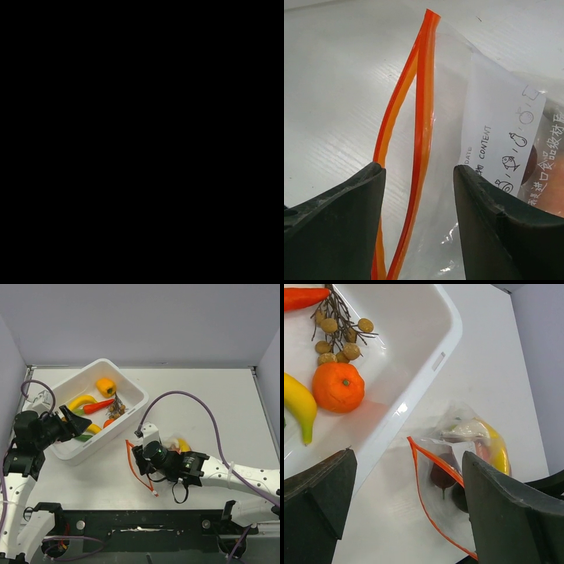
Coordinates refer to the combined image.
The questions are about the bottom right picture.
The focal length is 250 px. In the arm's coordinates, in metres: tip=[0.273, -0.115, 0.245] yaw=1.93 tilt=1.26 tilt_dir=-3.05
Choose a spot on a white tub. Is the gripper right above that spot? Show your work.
White tub: at (422, 372)
Where the gripper would land: (297, 476)
Gap right in the image ≈ 0.091 m
Gap up in the image ≈ 0.122 m
Image right, in the arm's axes = (cos(yaw), sin(yaw)) = (cos(1.93), sin(1.93)) = (-0.352, 0.936)
Image up, in the arm's axes = (-sin(yaw), cos(yaw)) = (-0.936, -0.352)
Move = gap right × image right + gap up × image up = 0.091 × (-0.352, 0.936) + 0.122 × (-0.936, -0.352) = (-0.146, 0.042) m
Target = tip + move = (0.273, -0.115) + (-0.146, 0.042) = (0.127, -0.073) m
Length of the move = √((-0.146)² + 0.042²) = 0.152 m
Lined up (within 0.02 m)? 0.152 ≥ 0.02, so no
